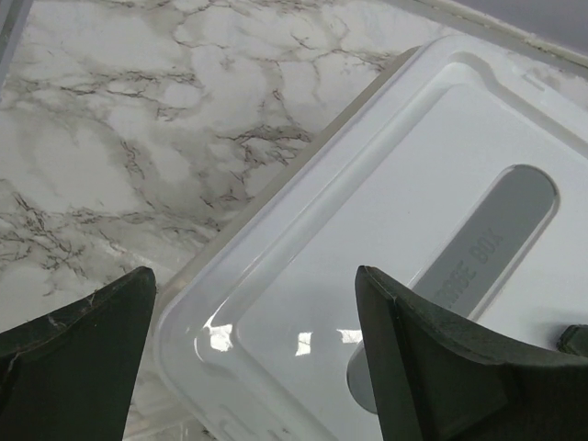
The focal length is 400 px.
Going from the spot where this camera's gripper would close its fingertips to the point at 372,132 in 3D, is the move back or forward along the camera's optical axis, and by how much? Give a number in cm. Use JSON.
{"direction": "forward", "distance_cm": 7.6}

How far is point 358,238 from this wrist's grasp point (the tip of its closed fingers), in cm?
8.0

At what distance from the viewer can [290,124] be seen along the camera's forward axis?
1.375 ft

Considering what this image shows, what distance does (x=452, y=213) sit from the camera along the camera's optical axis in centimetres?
22.1

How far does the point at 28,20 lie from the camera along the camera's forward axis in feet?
1.204

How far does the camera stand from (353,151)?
22.0cm

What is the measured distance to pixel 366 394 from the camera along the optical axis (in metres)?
0.196

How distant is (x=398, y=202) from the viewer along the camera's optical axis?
21.9 centimetres

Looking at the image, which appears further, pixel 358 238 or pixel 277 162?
pixel 277 162

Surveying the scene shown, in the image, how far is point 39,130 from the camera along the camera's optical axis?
35.3 centimetres

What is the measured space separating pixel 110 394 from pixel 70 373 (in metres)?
0.026

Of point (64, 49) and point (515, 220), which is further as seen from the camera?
point (64, 49)

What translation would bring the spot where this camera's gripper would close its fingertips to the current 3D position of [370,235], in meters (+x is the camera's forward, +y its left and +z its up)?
(0.064, -0.054, 0.013)

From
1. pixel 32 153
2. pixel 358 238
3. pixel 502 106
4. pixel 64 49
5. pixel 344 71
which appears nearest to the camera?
pixel 358 238

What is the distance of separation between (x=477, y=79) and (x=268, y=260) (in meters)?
0.168

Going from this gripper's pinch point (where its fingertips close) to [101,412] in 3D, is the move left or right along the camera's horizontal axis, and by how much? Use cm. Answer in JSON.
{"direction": "left", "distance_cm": 3.5}

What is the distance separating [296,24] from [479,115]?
0.277 meters

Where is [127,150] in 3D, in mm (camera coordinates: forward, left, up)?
(371, 158, 67)

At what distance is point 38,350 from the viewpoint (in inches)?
2.83

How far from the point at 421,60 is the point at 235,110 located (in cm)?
21.4

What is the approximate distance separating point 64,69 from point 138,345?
1.137 feet

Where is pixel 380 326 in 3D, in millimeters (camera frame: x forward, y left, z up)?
(118, -26, -31)

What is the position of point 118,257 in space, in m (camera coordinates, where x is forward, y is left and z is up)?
(0.354, 0.160, -0.034)

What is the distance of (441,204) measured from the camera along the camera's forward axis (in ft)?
0.726

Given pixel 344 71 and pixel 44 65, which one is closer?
pixel 44 65

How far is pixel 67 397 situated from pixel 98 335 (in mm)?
18

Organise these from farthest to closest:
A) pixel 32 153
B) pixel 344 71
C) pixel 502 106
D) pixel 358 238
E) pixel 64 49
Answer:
1. pixel 344 71
2. pixel 64 49
3. pixel 32 153
4. pixel 502 106
5. pixel 358 238
